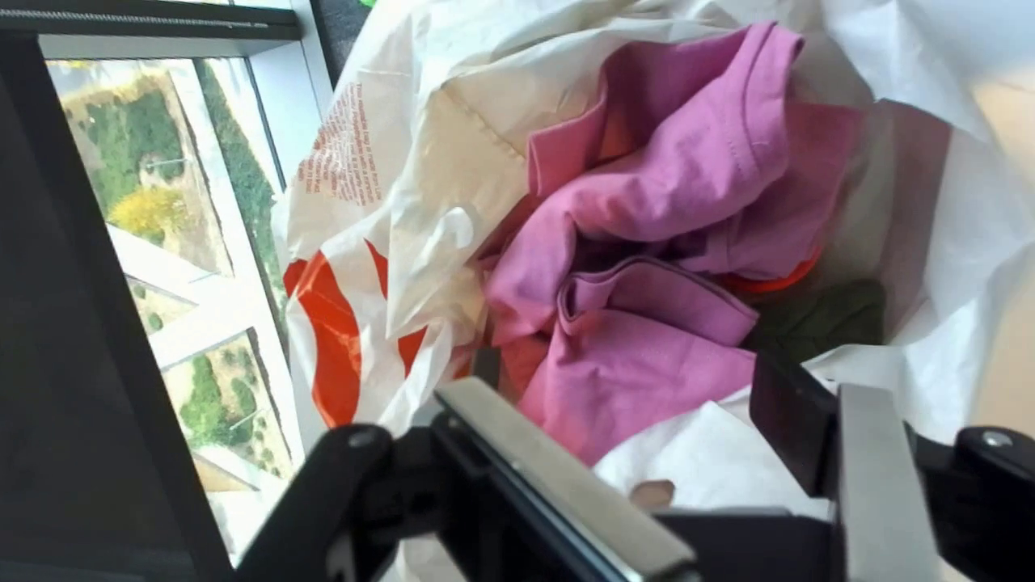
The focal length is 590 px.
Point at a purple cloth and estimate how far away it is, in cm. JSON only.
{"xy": [709, 196], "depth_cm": 22.4}
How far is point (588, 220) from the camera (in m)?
0.24
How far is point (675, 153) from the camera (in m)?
0.23
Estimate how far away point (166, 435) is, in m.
0.97
